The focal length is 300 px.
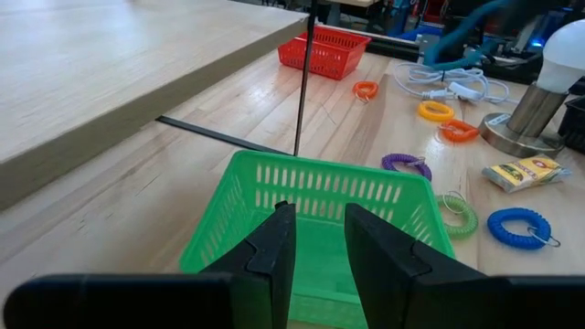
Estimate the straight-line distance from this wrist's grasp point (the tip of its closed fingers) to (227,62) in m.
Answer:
0.102

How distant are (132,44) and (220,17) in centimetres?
8.1

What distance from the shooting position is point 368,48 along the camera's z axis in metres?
0.683

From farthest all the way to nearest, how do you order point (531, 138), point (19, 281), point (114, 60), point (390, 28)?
point (390, 28) → point (531, 138) → point (19, 281) → point (114, 60)

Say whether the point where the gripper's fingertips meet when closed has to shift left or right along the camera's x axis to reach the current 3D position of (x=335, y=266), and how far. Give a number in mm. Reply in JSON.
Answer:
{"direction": "right", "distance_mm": 22}

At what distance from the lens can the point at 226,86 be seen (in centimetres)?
48.1

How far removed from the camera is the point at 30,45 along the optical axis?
14.5 centimetres

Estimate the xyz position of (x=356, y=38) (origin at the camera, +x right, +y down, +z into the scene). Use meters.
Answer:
(0.122, -0.253, 0.580)

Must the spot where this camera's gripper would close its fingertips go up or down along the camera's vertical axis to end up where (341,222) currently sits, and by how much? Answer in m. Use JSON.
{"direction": "down", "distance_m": 0.030}

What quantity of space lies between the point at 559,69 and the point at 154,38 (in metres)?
0.419

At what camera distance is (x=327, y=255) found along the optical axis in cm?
23.9

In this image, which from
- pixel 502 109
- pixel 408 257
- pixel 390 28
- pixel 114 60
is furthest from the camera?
pixel 390 28

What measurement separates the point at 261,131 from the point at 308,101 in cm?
11.1

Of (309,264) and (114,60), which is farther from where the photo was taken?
(309,264)

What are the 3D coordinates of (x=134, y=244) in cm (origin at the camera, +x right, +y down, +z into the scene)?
(-12.7, 6.1, 23.3)

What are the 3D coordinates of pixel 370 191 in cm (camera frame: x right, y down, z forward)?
(6.2, 2.0, 24.1)

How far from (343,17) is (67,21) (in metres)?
2.574

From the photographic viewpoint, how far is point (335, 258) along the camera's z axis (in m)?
0.237

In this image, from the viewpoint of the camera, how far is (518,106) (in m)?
0.385

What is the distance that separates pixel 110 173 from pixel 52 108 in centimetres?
22.4

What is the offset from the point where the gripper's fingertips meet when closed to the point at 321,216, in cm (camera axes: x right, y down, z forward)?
(1.3, 2.4, 15.1)

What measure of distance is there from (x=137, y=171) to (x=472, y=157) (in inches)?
15.31

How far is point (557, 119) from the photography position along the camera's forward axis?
0.467m

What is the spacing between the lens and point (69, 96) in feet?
0.354

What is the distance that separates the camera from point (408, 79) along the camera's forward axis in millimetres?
548

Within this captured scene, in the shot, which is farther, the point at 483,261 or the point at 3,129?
the point at 483,261
